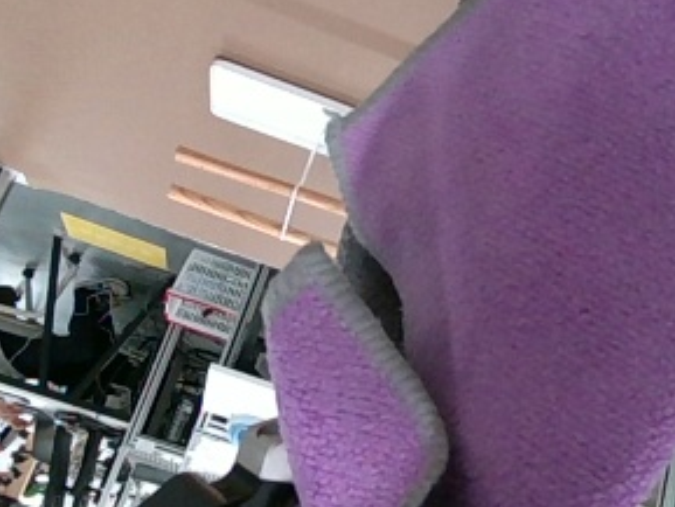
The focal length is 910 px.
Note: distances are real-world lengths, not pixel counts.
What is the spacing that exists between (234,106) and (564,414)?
2.880 feet

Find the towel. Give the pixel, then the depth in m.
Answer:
[662,192], 0.160 m

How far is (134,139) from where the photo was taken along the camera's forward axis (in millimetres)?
1194

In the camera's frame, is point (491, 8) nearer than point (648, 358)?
No

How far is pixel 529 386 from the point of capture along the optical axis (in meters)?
0.160

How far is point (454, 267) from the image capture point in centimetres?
17.1

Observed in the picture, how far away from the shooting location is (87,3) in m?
0.926

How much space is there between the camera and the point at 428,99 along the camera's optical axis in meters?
0.186

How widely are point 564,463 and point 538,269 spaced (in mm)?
35

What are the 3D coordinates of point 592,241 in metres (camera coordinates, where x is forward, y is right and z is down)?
(0.162, 0.047, -0.002)

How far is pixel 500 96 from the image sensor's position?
0.574ft

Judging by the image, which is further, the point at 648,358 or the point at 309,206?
the point at 309,206

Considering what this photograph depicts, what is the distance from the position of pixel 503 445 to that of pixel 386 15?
2.161ft

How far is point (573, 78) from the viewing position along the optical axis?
0.169 metres

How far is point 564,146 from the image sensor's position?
6.58 inches

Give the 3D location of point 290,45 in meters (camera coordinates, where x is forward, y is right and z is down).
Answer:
(0.868, -0.041, -0.193)

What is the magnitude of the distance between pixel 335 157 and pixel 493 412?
71mm

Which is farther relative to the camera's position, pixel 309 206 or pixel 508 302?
pixel 309 206
